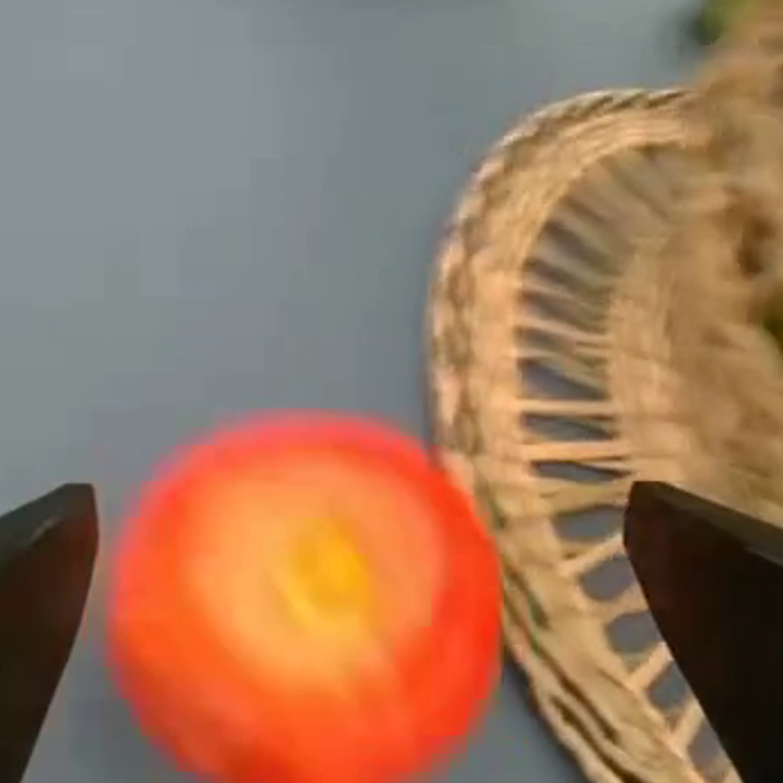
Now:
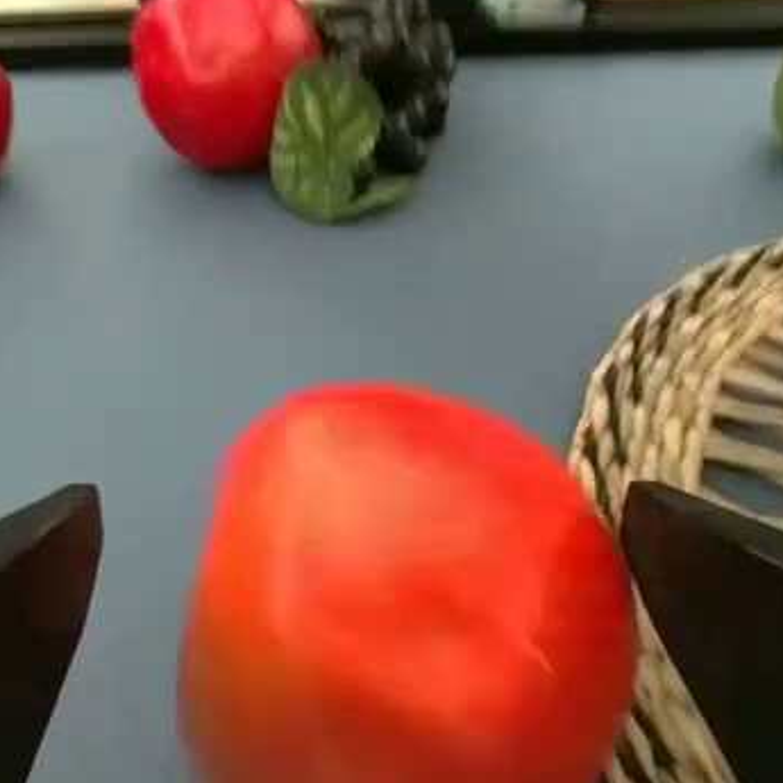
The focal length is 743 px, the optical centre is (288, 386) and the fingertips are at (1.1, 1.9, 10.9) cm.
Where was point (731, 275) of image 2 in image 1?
[586, 111]
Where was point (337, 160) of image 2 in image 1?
out of view
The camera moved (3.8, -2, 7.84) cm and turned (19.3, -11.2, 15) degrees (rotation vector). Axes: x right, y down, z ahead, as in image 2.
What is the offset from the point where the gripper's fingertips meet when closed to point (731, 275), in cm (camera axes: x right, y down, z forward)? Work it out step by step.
Same point in image 1: (586, 111)
Lens distortion: too large to triangulate
Estimated depth ≈ 23.8 cm
Right of the camera ≈ 14.4 cm
Down from the camera ≈ -3.6 cm
From the fingertips = (right, down, depth) - fingertips = (14.4, -3.6, 23.8) - (1.1, 1.9, 10.9) = (13.3, -5.5, 12.9) cm
If I closed now, would that point be between the fingertips? no
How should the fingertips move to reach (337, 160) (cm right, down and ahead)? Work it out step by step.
Same point in image 1: out of view, so can't triangulate
Estimated depth ≈ 26.9 cm
Right of the camera = (x - centre x) · depth / focal length = (337 - 288) · 26.9 / 743 = 1.8 cm
Down from the camera = (y - centre y) · depth / focal length = (160 - 386) · 26.9 / 743 = -8.2 cm
From the fingertips = (right, down, depth) - fingertips = (1.8, -8.2, 26.9) - (1.1, 1.9, 10.9) = (0.7, -10.1, 16.0) cm
If I closed now, would that point be between the fingertips? no
